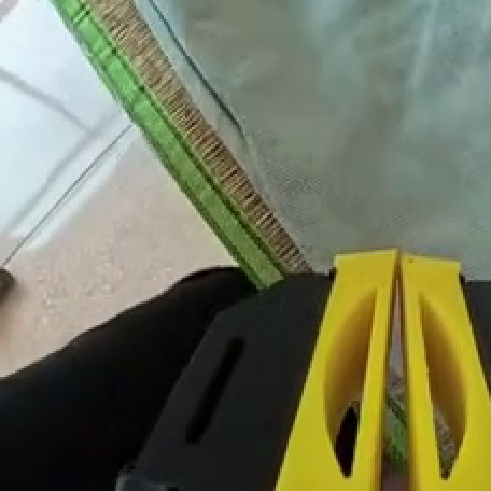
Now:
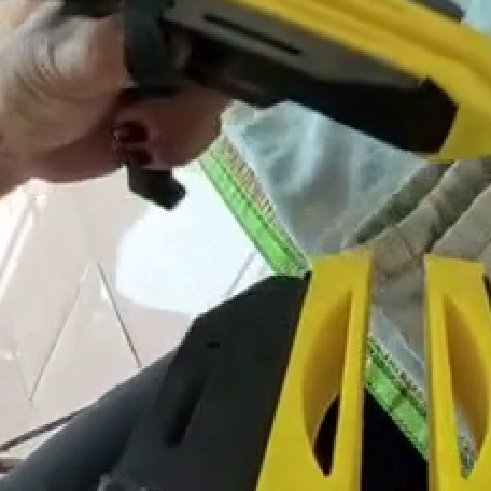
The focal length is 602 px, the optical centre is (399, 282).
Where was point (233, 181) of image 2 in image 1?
[193, 159]
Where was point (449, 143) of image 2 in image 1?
moved
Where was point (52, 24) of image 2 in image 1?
moved
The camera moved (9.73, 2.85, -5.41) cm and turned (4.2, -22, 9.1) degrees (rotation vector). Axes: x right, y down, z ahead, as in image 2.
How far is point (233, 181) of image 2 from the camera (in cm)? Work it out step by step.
Match in image 1: (193, 159)
Lens distortion: too large to triangulate
Depth by eye ≈ 32.5 cm
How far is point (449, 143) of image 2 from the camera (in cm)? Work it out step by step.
Match in image 1: it moved, so can't triangulate
Depth by eye ≈ 14.8 cm
